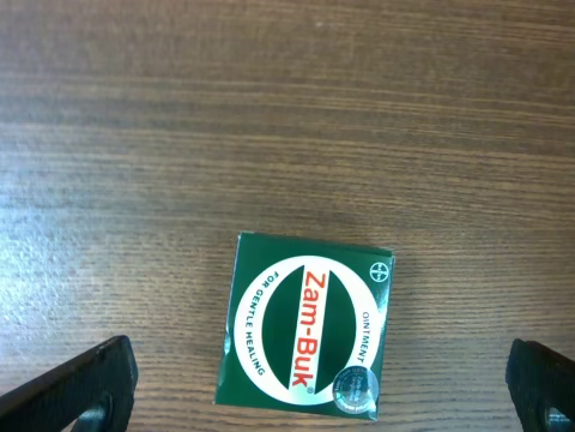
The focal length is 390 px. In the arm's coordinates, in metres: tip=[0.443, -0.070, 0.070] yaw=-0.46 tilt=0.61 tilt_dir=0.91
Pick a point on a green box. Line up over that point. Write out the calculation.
Green box: at (302, 360)
Going straight down, the gripper lands at: (313, 331)
Gap right in the picture: about -0.004 m
Gap up in the picture: about -0.011 m
Picture right, in the arm's axes = (cos(yaw), sin(yaw)) = (cos(-0.46), sin(-0.46)) = (0.896, -0.444)
Picture up, in the arm's axes = (-sin(yaw), cos(yaw)) = (0.444, 0.896)
Move = gap right * picture right + gap up * picture up = -0.004 * (0.896, -0.444) + (-0.011) * (0.444, 0.896) = (-0.008, -0.008) m
New position = tip + move = (0.443, -0.070) + (-0.008, -0.008) = (0.435, -0.078) m
Length of the move = sqrt((-0.008)^2 + (-0.008)^2) = 0.011 m
Lined up before moving (within 0.02 m)? 0.011 < 0.02, so yes
